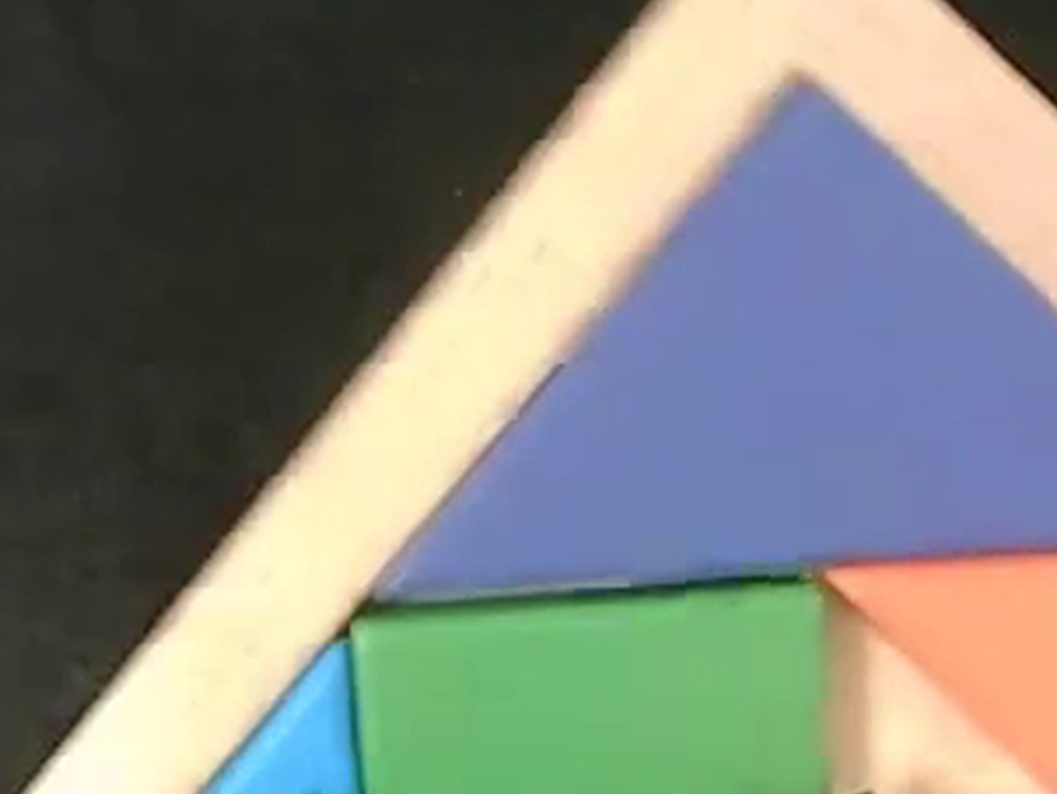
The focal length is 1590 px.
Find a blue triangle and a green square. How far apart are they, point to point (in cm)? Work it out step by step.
Blue triangle: at (820, 383), depth ≈ 12.4 cm
Green square: at (596, 767), depth ≈ 13.1 cm
Difference across the image ≈ 3.5 cm
Depth difference = 13.1 - 12.4 = 0.7 cm
Total distance = sqrt(difference across the image^2 + depth difference^2) = sqrt(3.5^2 + 0.7^2) = 3.6 cm
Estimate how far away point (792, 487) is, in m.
0.13
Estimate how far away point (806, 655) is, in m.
0.13
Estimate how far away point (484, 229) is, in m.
0.13
